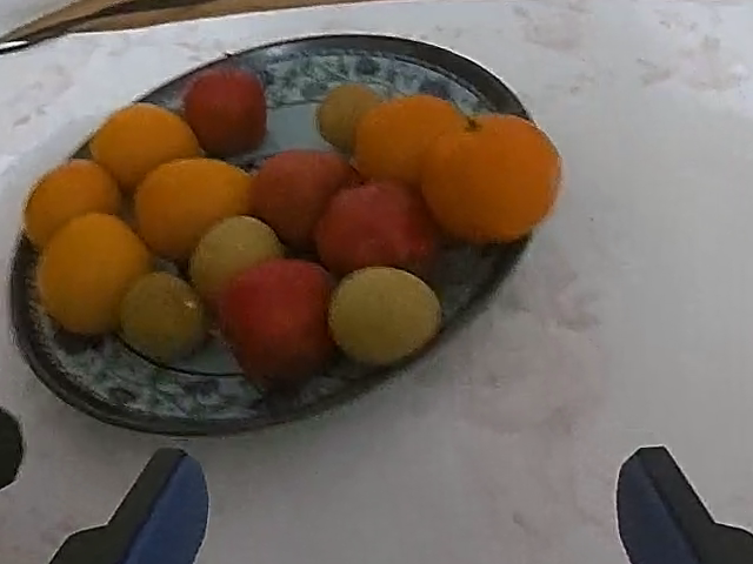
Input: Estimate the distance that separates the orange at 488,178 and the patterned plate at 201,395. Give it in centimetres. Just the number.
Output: 9.2
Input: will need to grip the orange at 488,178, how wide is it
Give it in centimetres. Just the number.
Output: 3.4
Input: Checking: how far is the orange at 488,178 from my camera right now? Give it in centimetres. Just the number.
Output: 17.2
